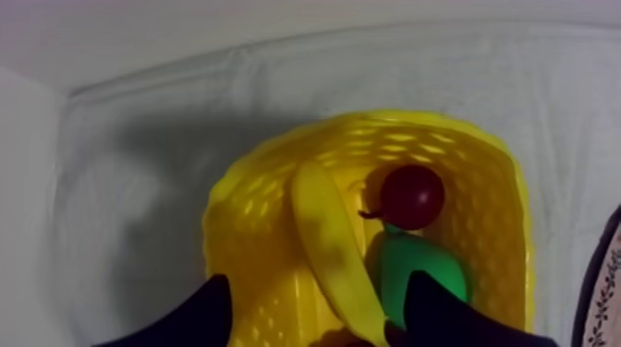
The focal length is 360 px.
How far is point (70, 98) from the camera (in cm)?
35.3
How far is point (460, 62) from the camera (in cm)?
30.7
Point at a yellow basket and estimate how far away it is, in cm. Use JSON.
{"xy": [249, 240], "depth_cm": 23.3}
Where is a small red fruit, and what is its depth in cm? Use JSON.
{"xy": [412, 196], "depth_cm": 26.5}
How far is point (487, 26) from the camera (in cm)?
30.1
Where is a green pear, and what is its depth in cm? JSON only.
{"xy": [420, 254], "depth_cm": 25.4}
